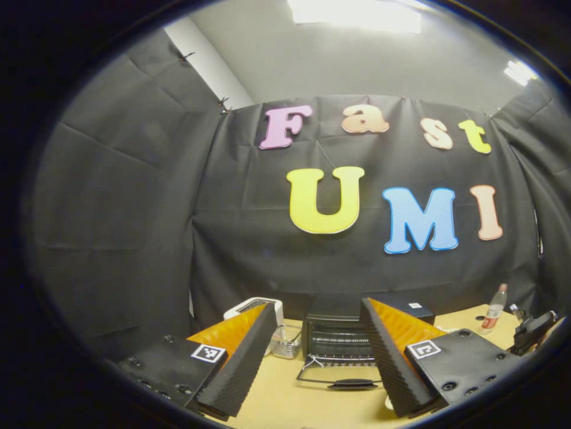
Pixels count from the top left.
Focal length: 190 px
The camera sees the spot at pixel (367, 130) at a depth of 0.861 metres.
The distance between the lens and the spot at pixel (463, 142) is 0.668 metres.
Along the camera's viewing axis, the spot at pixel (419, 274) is 0.612 metres out.
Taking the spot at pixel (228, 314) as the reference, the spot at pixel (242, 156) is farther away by 0.543 metres.
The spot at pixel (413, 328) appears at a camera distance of 0.073 metres.
